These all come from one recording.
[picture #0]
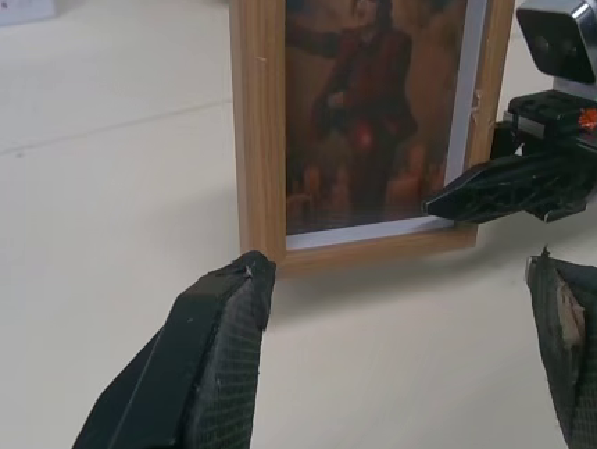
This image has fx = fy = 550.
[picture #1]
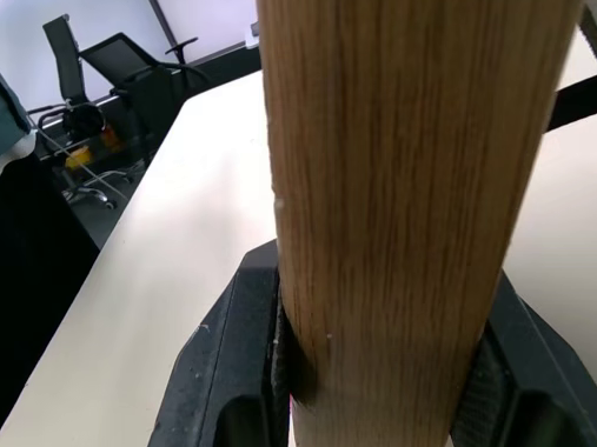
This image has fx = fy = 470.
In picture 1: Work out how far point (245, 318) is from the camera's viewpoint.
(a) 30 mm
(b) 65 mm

(b)

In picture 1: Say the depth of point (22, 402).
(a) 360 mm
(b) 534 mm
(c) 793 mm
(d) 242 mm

(d)

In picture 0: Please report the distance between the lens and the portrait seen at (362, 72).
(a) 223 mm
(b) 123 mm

(a)

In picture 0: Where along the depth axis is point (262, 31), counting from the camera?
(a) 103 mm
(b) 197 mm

(b)

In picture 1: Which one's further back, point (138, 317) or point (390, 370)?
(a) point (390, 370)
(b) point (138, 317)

(b)

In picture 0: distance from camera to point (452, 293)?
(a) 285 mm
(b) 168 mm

(a)

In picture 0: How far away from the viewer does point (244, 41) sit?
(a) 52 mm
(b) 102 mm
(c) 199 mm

(c)

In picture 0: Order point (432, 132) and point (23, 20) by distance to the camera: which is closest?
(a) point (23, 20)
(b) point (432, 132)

(b)

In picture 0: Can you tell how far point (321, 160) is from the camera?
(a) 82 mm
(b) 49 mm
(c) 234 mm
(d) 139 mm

(c)

